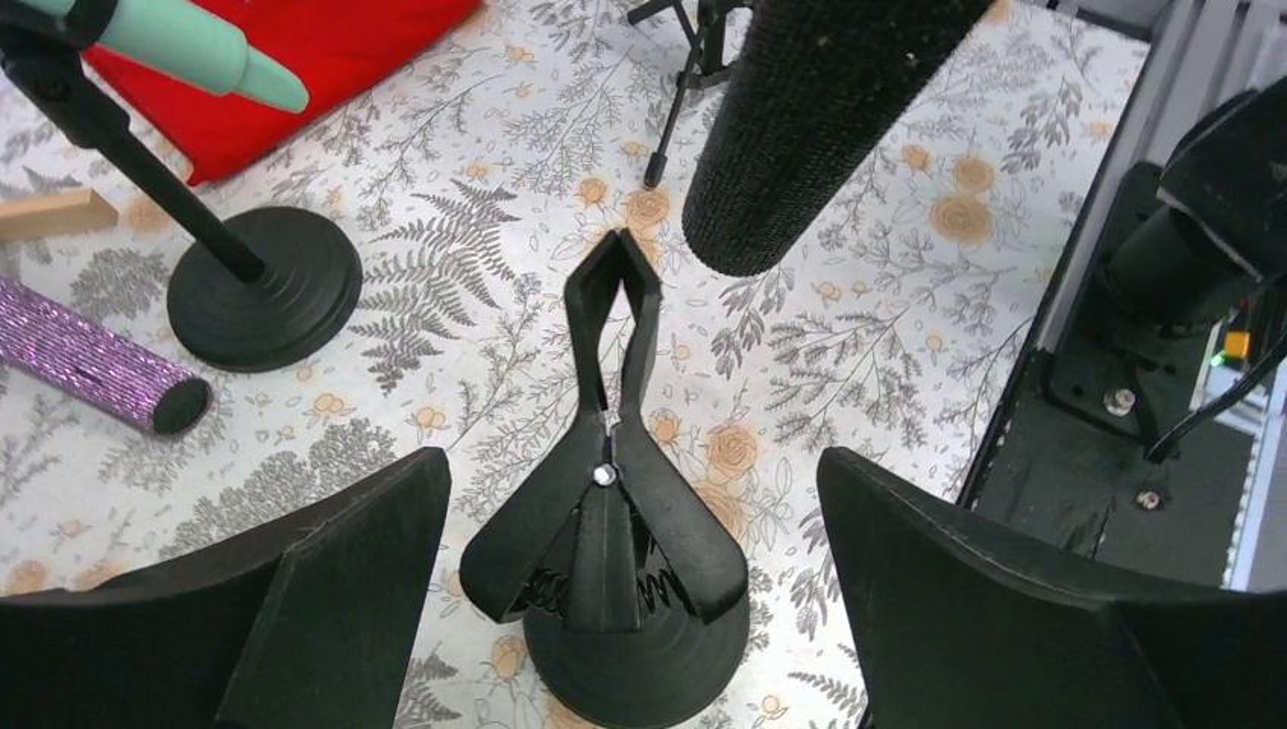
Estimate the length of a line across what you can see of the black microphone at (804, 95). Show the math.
Actual span: about 3.6 cm
Edges: (744, 45), (870, 150)
Span in the image = sqrt((870 - 744)^2 + (150 - 45)^2) = 164 px
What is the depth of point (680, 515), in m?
0.116
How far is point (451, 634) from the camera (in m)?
0.317
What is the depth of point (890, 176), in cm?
43.6
